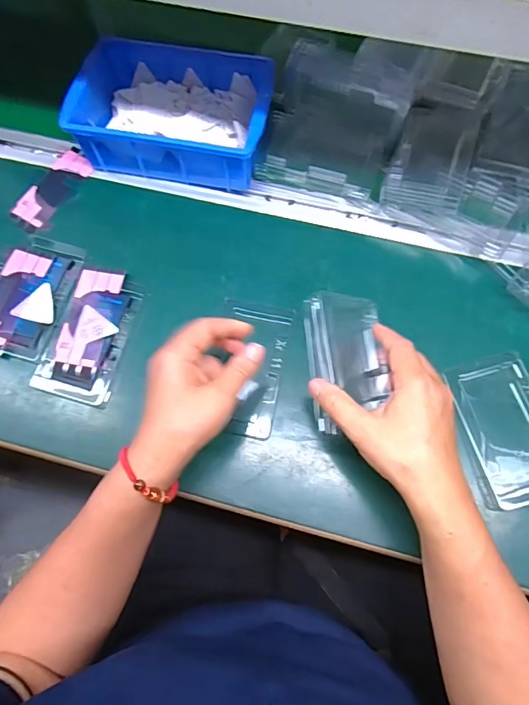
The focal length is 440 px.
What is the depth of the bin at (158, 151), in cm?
48.7
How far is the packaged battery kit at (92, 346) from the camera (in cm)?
43.0
